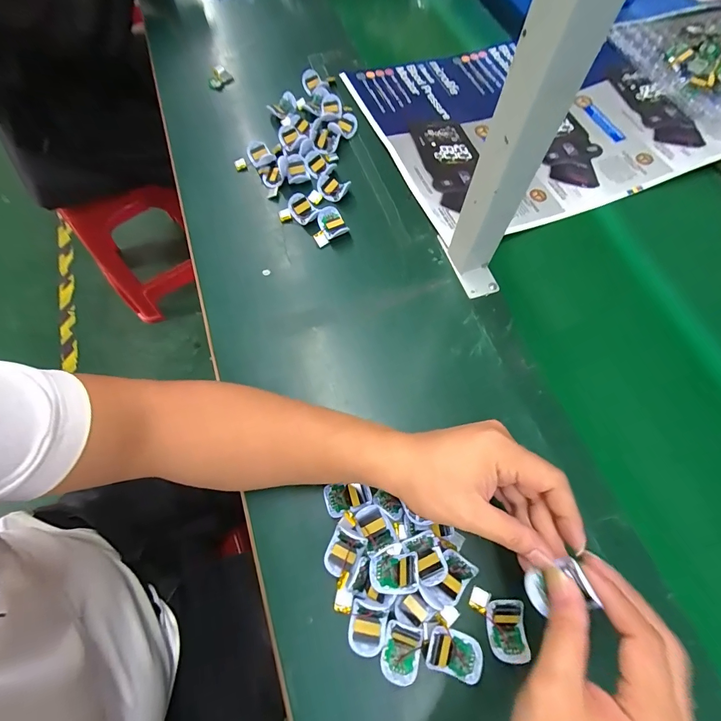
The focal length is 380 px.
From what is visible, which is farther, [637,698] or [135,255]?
[135,255]

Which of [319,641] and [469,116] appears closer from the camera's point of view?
[319,641]

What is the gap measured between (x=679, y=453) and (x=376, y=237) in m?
0.52

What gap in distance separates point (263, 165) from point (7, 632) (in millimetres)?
527

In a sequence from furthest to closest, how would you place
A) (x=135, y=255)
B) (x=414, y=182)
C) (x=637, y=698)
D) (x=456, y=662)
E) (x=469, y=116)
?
(x=135, y=255) > (x=469, y=116) > (x=414, y=182) > (x=456, y=662) > (x=637, y=698)

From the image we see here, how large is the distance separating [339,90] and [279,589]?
0.68 m

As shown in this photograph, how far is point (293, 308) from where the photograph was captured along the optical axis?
17.89 inches

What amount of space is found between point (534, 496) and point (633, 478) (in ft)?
1.32

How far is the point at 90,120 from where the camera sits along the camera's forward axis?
73.3 cm

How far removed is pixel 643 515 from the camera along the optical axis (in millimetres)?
543

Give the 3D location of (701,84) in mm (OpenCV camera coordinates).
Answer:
(516, -418, 569)

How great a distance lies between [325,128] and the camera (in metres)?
0.54

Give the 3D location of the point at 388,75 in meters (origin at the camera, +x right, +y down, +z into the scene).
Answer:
(0.045, -0.452, 0.596)

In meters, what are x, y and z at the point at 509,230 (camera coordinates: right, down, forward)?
(0.193, -0.168, 0.485)

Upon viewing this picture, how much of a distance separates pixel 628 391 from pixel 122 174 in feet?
3.59

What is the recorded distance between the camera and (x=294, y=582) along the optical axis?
0.36m

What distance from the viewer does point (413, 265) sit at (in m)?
0.46

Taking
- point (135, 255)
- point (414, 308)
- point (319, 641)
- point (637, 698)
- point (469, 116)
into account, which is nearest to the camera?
point (637, 698)

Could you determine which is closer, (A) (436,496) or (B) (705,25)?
(A) (436,496)

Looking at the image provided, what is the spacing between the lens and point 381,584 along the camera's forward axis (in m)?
0.32

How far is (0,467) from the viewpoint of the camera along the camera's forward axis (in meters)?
0.24

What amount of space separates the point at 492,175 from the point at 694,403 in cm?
46.0

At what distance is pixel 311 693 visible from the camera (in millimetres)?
324
